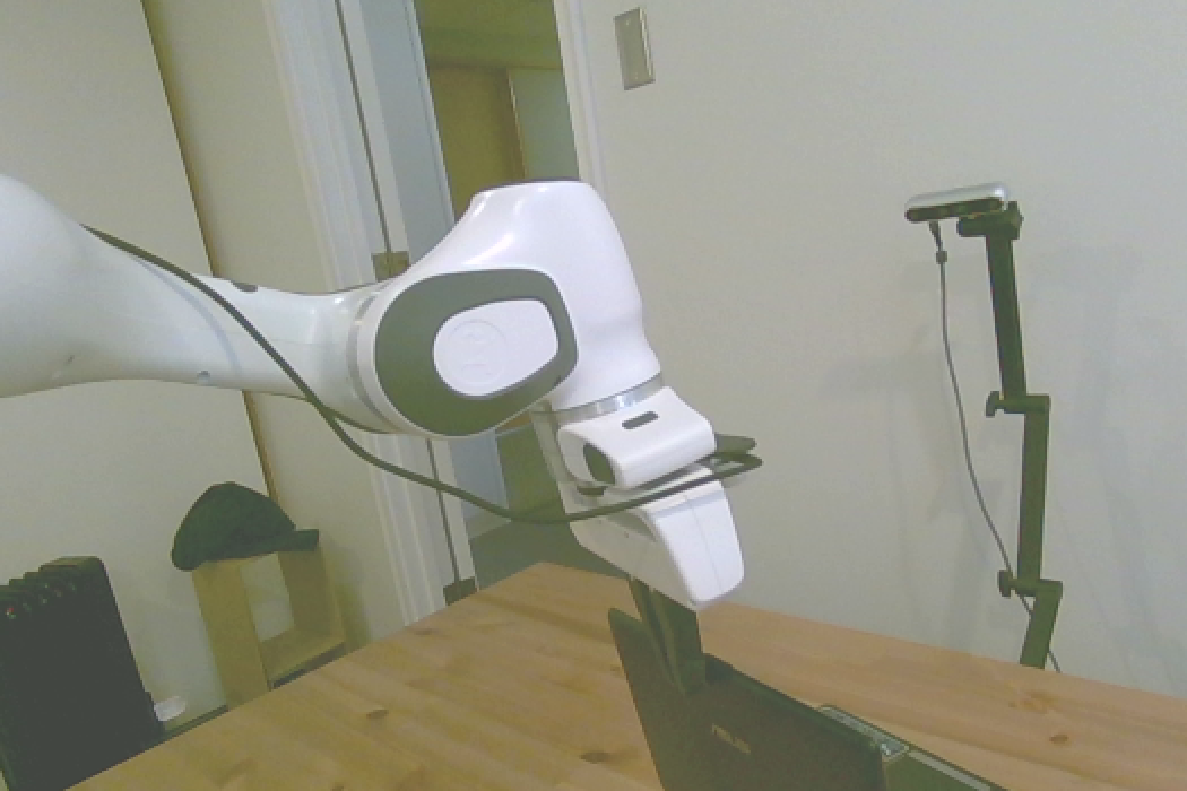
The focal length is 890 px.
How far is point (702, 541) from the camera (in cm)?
49.9
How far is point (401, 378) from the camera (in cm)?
45.1
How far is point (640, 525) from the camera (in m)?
0.540
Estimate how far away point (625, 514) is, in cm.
55.8
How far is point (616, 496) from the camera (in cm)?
52.0
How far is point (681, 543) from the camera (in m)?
0.494
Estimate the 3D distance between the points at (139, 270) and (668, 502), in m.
0.301
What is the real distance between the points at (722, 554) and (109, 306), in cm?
33.6
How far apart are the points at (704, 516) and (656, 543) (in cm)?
3.8
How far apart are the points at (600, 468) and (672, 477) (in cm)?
4.2
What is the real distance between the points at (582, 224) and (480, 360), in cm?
10.4
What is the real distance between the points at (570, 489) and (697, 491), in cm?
16.6
